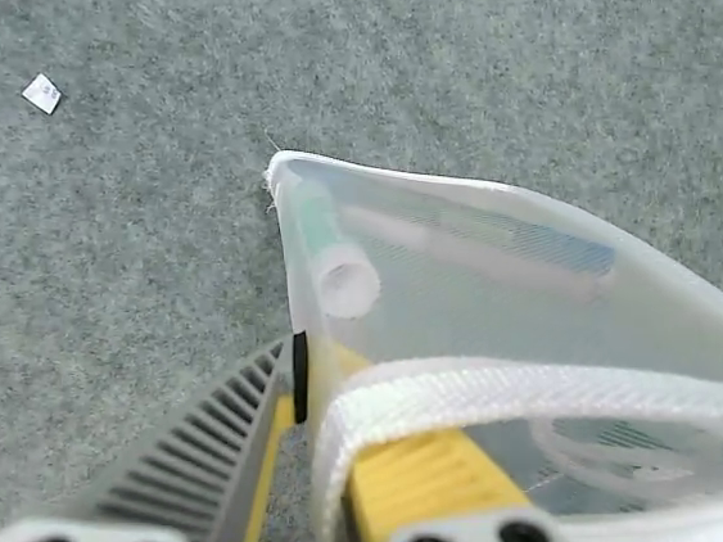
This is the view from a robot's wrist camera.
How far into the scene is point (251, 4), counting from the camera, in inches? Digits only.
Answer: 11.0
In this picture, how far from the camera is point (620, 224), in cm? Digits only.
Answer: 33.5
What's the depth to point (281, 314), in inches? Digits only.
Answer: 11.4
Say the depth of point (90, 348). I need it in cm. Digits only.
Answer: 26.9
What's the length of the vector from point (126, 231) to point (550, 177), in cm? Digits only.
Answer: 22.2
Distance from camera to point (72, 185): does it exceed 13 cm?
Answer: Yes.
